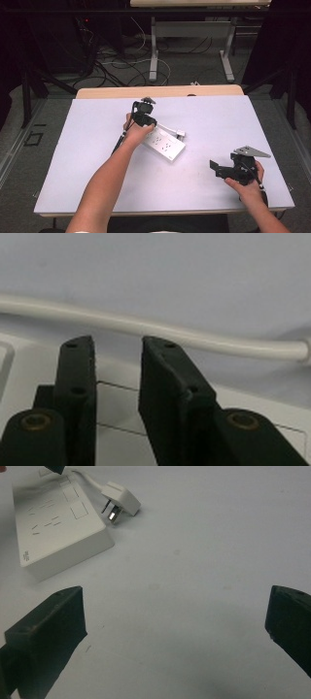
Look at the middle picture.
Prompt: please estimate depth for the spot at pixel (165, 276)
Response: 16.0 cm, roughly.

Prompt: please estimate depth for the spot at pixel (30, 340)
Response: 11.4 cm, roughly.

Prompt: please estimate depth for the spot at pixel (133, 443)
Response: 11.3 cm, roughly.

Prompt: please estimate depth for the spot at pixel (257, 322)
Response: 16.5 cm, roughly.

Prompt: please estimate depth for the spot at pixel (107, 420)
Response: 11.3 cm, roughly.

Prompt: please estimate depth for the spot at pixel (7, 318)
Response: 13.8 cm, roughly.

